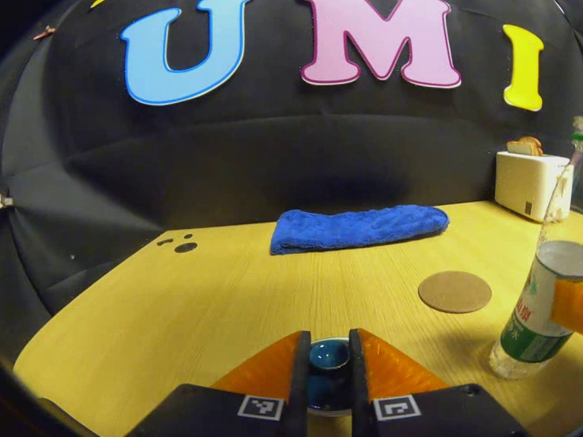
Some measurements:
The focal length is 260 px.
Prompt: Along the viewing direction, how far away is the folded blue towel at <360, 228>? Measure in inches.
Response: 18.9 inches, roughly.

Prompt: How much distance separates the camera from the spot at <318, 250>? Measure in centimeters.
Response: Roughly 45.0 centimeters.

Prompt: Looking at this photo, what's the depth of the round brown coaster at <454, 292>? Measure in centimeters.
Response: It's about 24.9 centimeters away.

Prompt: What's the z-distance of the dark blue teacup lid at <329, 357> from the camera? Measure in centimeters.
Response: Estimated at 11.6 centimeters.

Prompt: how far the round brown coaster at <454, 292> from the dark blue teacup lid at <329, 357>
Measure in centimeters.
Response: Somewhere around 22.3 centimeters.

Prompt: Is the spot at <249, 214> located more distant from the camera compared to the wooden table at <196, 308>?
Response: yes

